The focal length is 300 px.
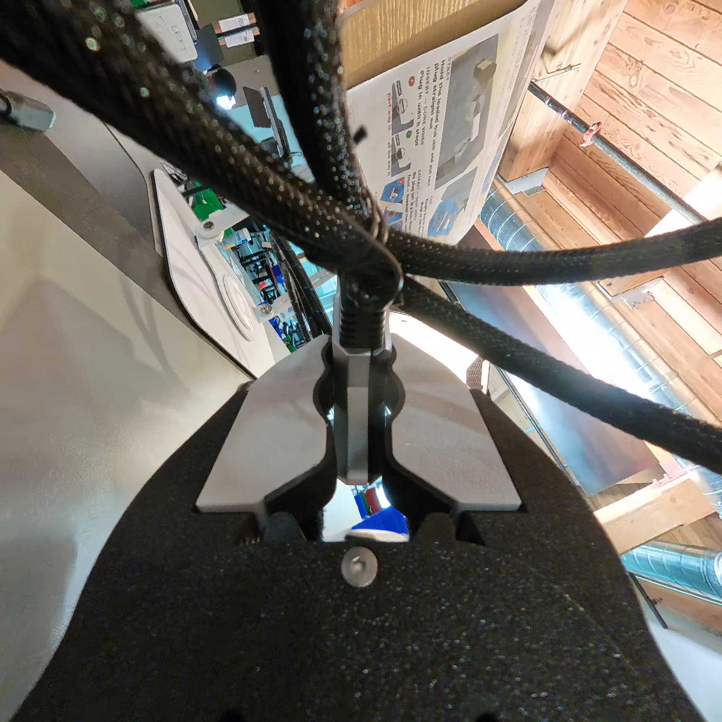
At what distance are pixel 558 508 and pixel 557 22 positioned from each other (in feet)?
9.082

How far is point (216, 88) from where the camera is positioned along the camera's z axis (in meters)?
3.102

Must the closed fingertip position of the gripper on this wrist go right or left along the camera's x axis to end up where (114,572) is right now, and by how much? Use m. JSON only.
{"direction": "left", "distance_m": 0.042}

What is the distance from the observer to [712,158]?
1606 mm

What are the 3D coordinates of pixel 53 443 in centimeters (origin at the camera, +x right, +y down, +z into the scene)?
(-8.7, 2.4, 8.6)

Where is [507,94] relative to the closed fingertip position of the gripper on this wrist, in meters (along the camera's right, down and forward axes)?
(0.164, -0.289, 0.196)

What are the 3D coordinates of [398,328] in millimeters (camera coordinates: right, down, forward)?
(92, -81, 744)

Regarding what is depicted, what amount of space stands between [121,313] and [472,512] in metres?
0.163

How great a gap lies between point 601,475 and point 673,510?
35.0 centimetres

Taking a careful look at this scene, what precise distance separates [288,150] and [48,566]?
5.517 feet

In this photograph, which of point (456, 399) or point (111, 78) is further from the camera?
point (456, 399)

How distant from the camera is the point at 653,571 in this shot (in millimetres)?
1956

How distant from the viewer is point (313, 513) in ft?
0.248

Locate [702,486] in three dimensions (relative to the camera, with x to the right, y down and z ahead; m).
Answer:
(1.653, 0.609, 1.467)

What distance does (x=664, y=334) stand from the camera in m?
2.045

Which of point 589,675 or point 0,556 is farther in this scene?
point 0,556

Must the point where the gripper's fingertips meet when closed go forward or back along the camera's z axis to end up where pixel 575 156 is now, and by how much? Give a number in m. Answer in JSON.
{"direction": "forward", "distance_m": 2.149}

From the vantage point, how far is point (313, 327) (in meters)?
0.144

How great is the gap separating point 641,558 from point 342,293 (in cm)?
303.5

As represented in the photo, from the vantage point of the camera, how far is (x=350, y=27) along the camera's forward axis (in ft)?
0.687

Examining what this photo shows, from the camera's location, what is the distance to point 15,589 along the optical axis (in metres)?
0.066

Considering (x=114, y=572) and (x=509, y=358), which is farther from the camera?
(x=509, y=358)

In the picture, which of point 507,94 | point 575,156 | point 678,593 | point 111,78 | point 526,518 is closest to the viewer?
point 111,78

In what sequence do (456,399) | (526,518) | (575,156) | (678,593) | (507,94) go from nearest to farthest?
(526,518), (456,399), (507,94), (575,156), (678,593)

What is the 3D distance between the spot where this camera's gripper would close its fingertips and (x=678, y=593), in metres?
4.505

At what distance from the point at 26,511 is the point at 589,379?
139mm

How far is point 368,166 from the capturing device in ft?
0.979
